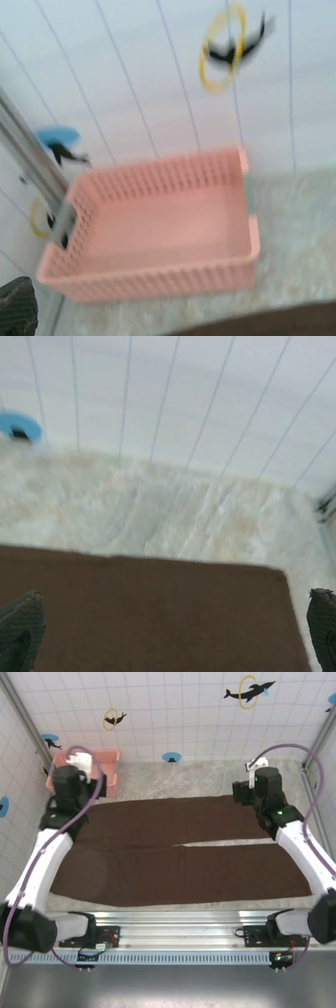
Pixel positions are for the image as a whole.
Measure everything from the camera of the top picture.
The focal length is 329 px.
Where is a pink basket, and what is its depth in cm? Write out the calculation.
Location: (163, 220)
Edges: (137, 161), (152, 297)
Size in pixels = √((152 − 137)² + (297 − 161)²) = 137 px
Real size ≈ 21.9 cm
Distance from the camera = focal length × real size / size in pixels = 329 × 21.9 / 137 = 52.6 cm
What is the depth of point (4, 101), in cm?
46.7
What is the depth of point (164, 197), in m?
0.58
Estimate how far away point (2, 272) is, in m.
0.45
